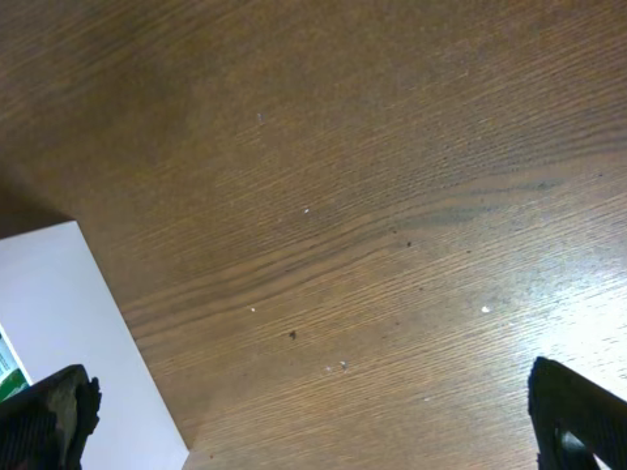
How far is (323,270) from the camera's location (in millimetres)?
278

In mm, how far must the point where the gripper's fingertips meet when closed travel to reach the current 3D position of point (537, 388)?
52

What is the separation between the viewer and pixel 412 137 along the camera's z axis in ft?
0.847

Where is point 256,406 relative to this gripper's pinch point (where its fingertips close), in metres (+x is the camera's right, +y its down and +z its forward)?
(-0.036, 0.088, 0.205)

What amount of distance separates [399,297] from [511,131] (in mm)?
121

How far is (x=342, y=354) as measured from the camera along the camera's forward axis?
28.8 centimetres

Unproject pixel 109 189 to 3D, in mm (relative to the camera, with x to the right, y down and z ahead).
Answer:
(-136, -30, 276)

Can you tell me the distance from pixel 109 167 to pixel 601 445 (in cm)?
28.3

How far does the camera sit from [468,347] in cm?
28.2

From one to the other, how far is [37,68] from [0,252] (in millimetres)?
129

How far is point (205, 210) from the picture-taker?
0.275 metres

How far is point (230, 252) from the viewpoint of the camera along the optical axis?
279 mm

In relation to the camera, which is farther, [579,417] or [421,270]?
[421,270]

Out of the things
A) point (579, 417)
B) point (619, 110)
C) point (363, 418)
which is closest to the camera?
point (579, 417)

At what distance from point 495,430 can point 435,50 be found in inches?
9.84

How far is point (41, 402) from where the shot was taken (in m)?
0.074

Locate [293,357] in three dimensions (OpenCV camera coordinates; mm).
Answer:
(-14, 84, 291)

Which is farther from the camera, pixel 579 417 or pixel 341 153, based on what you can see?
pixel 341 153

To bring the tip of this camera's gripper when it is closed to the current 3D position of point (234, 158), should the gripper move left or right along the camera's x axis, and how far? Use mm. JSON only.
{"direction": "left", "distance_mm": 46}

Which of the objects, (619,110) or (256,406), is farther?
(256,406)

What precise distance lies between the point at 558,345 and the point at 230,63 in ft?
0.897

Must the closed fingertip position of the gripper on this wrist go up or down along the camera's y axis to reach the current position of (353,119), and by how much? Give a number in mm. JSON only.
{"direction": "up", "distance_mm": 105}

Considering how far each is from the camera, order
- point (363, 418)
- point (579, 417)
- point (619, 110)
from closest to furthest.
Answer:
1. point (579, 417)
2. point (619, 110)
3. point (363, 418)

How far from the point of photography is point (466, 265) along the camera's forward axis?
0.890 ft

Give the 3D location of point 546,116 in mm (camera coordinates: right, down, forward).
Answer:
(136, -69, 251)

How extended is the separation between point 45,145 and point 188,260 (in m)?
0.123

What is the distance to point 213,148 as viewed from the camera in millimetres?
267
